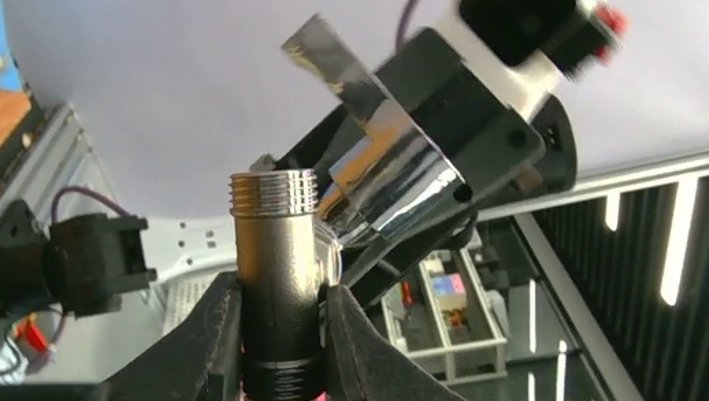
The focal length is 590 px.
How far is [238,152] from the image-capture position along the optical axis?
2.695ft

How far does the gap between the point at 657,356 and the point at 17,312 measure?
4312 millimetres

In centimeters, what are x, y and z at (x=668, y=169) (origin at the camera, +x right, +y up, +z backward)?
(44.9, 4.5, -90.1)

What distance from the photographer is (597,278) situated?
183.88 inches

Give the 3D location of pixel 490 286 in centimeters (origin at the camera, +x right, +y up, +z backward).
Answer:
(114.1, -73.6, -515.9)

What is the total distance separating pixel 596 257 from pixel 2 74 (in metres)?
4.653

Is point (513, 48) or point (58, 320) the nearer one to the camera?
point (513, 48)

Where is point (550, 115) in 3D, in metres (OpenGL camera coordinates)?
(0.098, 0.043, -0.311)

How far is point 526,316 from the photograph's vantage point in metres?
4.967

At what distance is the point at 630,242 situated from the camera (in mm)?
4179

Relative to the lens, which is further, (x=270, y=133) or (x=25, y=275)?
(x=270, y=133)

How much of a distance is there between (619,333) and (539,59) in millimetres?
4746

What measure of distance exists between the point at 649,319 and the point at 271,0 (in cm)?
406.0

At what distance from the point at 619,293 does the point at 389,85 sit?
463.5 centimetres

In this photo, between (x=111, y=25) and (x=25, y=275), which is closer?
(x=25, y=275)

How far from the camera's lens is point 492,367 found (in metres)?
4.875

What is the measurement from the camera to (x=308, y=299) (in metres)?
0.127

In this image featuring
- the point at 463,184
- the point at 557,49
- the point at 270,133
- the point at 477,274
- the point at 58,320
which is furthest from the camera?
the point at 477,274

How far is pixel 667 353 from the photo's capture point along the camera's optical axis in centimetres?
394.9

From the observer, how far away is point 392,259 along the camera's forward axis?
238 mm

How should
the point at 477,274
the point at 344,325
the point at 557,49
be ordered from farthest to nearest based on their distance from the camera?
the point at 477,274 > the point at 557,49 > the point at 344,325

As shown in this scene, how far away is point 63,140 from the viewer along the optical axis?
28.15 inches

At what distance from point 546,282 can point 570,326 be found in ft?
1.334
